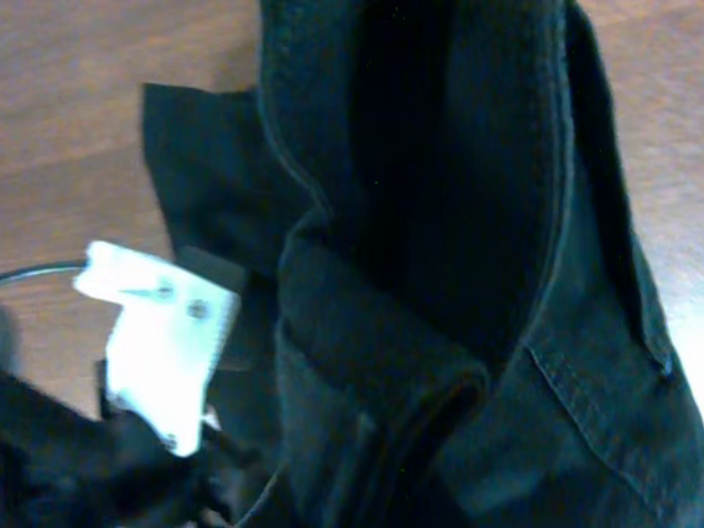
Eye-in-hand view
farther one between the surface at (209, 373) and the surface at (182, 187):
the surface at (182, 187)
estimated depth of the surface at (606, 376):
0.257 m
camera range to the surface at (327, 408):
0.075 m
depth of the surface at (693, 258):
0.246 m
